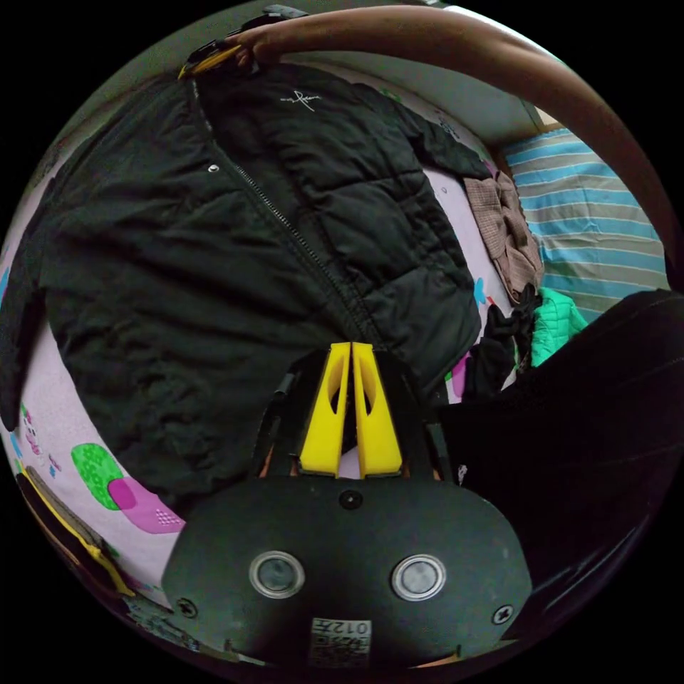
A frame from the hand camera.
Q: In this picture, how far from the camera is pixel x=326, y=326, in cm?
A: Its depth is about 18.6 centimeters.
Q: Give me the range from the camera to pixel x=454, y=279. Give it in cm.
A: The depth is 25.4 centimeters.
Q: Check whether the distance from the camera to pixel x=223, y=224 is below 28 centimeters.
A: Yes
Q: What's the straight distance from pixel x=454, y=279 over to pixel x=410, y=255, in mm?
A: Looks like 85 millimeters.
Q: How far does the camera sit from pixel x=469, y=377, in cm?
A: Roughly 32.5 centimeters from the viewpoint.
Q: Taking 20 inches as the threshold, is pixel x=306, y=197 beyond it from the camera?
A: No
